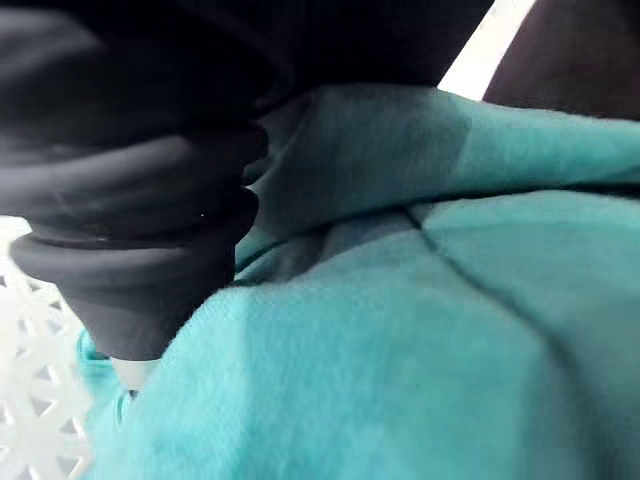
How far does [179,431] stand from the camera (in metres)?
0.056

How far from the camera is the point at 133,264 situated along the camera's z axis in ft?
0.205

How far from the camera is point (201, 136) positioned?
2.04 inches

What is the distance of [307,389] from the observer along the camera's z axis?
1.61 inches

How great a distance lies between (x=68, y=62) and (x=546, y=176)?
3.51 inches

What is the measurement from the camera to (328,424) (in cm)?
3.9

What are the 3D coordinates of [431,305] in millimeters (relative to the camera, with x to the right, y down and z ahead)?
(20, 9, 49)

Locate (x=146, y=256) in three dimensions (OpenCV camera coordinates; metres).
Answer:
(-0.034, 0.001, 0.062)

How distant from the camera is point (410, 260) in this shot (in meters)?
0.062

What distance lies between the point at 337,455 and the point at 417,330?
0.79 inches

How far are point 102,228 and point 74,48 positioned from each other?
0.101ft

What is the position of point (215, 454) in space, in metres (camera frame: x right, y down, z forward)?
(-0.016, 0.035, 0.052)

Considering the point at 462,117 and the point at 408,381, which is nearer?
the point at 408,381

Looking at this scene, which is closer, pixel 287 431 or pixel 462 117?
pixel 287 431

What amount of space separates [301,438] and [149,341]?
0.163 ft

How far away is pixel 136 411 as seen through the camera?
5.5 cm

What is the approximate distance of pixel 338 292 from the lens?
0.051m

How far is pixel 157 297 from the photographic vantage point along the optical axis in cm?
6.7

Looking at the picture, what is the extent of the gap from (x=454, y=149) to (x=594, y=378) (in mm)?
47

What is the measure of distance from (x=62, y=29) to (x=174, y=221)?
3.4 cm
